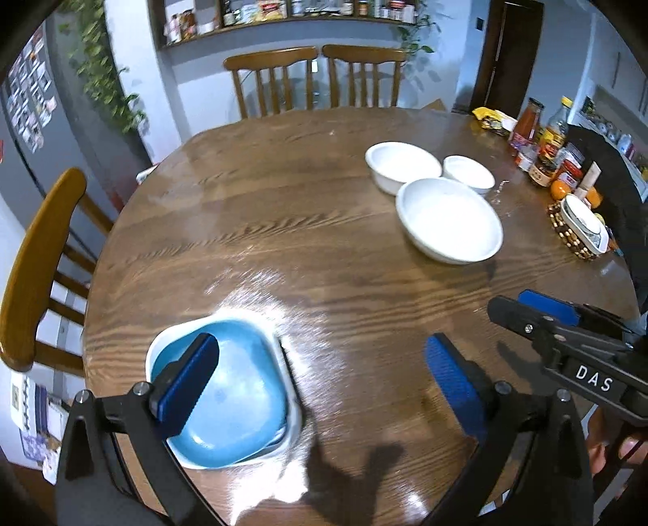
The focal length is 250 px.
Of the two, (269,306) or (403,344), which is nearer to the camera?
(403,344)

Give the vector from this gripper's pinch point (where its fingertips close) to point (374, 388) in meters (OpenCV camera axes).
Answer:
(0.046, 0.081, 0.077)

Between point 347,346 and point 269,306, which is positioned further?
point 269,306

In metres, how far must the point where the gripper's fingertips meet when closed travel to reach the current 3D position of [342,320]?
0.121

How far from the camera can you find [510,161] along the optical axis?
455 mm

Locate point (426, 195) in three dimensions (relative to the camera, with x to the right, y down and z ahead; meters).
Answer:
(0.134, -0.092, 0.301)

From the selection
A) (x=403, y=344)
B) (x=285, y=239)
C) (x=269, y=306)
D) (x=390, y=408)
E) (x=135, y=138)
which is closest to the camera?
(x=390, y=408)

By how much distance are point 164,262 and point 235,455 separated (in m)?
0.259

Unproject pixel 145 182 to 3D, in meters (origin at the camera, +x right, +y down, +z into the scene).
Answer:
(-0.388, -0.176, 0.411)

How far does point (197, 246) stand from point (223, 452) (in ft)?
0.837

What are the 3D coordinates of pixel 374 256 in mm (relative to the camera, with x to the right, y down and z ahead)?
(59, -9, 292)

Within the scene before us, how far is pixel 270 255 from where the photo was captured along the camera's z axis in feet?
0.967

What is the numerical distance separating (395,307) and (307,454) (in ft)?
0.567

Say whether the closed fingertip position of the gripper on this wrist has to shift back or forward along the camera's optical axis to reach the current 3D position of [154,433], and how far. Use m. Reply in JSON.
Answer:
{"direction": "back", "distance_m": 0.085}

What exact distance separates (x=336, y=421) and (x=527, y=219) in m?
0.448

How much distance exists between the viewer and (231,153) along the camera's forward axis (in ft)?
1.445

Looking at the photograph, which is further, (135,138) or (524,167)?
(135,138)

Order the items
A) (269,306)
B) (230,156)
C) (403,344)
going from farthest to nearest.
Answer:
(230,156) > (269,306) > (403,344)

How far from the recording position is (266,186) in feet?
1.216

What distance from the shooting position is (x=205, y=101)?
3.402ft

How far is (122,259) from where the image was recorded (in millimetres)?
296

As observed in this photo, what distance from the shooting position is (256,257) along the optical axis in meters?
0.293

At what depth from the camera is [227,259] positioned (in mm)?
293

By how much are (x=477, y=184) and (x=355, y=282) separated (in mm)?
256

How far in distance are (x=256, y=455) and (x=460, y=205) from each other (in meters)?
0.366

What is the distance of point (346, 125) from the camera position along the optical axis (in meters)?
0.498

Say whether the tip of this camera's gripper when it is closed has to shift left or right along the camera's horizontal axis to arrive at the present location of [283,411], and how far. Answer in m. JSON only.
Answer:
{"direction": "left", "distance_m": 0.034}
